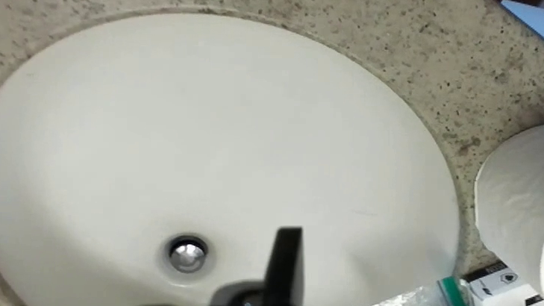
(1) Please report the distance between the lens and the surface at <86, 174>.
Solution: The depth is 53 cm.
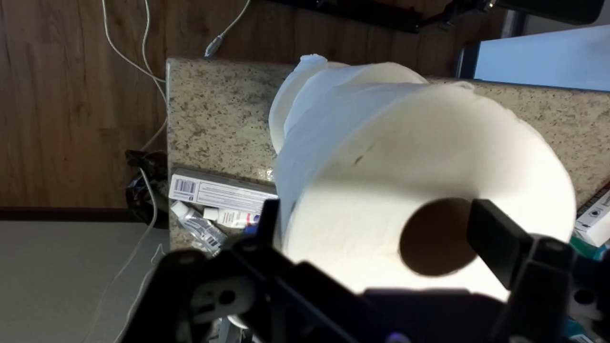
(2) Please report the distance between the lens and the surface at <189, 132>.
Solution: The depth is 46 cm.
